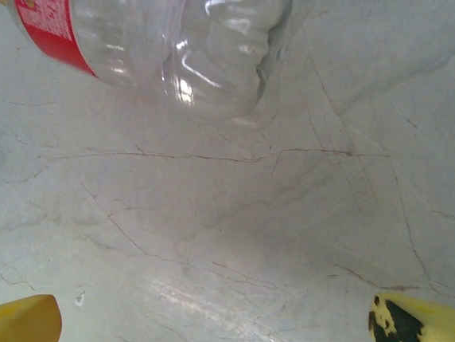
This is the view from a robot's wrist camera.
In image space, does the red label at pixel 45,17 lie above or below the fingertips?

above

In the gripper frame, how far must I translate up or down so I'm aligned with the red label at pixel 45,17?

0.079 m up

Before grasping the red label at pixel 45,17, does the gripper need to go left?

yes

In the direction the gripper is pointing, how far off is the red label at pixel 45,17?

about 0.056 m

